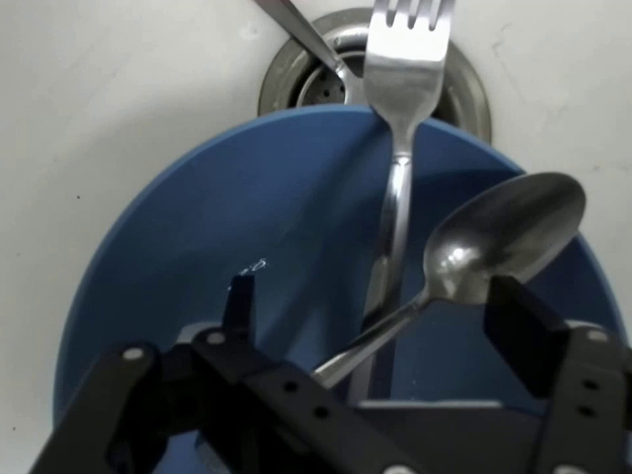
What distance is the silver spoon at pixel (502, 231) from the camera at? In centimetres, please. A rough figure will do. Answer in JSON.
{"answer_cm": 15}
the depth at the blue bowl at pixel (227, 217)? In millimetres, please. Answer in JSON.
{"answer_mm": 173}
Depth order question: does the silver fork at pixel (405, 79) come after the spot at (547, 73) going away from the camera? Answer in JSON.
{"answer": false}
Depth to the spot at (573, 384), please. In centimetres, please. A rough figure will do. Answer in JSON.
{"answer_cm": 10}
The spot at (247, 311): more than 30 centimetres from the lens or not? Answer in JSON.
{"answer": false}
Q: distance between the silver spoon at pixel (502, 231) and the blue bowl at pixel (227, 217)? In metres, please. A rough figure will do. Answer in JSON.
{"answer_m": 0.09}
